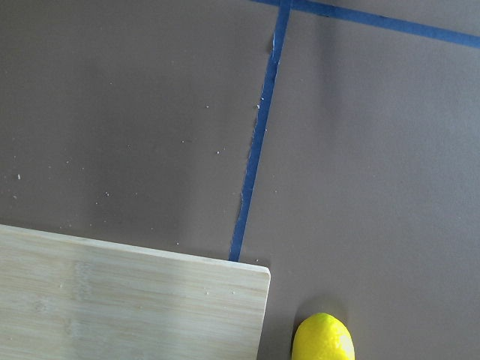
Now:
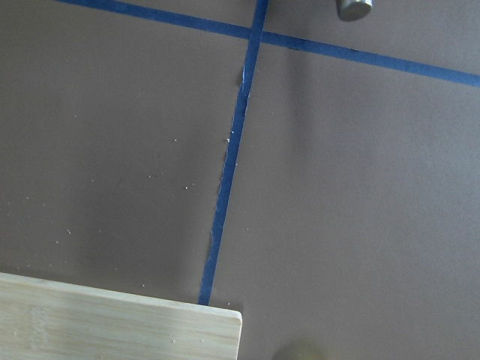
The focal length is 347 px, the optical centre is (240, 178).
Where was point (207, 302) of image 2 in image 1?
[237, 259]
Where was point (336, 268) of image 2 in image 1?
[359, 228]
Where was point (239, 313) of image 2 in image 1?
[267, 268]
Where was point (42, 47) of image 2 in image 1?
[77, 14]
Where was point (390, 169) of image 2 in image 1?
[414, 135]
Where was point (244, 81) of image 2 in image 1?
[274, 48]
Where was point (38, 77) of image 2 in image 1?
[74, 44]
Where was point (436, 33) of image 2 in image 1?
out of view
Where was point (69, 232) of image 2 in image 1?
[107, 193]
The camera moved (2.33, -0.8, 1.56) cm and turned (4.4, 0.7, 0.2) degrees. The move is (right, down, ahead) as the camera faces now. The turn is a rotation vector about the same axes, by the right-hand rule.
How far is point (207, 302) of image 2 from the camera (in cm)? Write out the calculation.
Same point in image 1: (237, 259)
Lens distortion: small
Without the rotation = (237, 259) rotated by (-4.4, -0.7, -0.2) degrees = (233, 288)
Parallax in x = 233 - 207 = 26 px
Pixels from centre = 233 - 240 = -7 px
Depth = (focal length * move right - pixels from centre * move ahead) / parallax = (347 * 2.33 - (-7) * 1.56) / 26 = (808.51 - (-10.92)) / 26 = 819.43 / 26 = 31.5 cm
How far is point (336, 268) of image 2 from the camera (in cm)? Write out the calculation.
Same point in image 1: (359, 228)
Lens distortion: small
Without the rotation = (359, 228) rotated by (-4.4, -0.7, -0.2) degrees = (356, 255)
Parallax in x = 356 - 336 = 20 px
Pixels from centre = 356 - 240 = 116 px
Depth = (focal length * move right - pixels from centre * move ahead) / parallax = (347 * 2.33 - 116 * 1.56) / 20 = (808.51 - 180.96) / 20 = 627.55 / 20 = 31.4 cm
